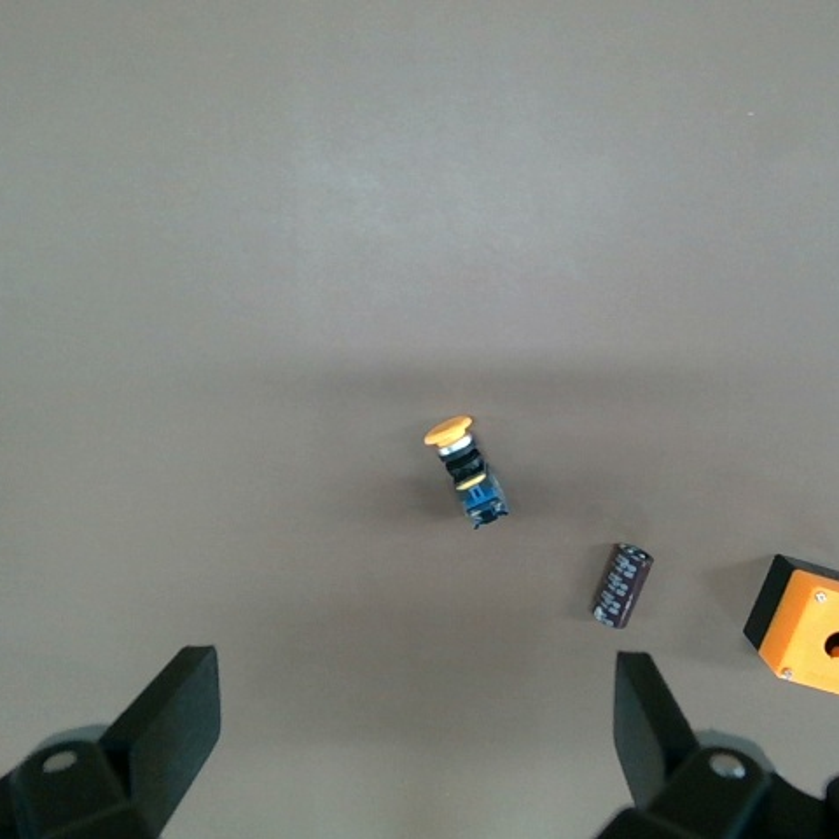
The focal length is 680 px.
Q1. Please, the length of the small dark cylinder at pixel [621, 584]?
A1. ~2.7 in

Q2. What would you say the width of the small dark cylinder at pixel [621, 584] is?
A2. ~1.3 in

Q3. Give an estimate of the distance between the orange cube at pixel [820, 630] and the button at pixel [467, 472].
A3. ~11.2 in

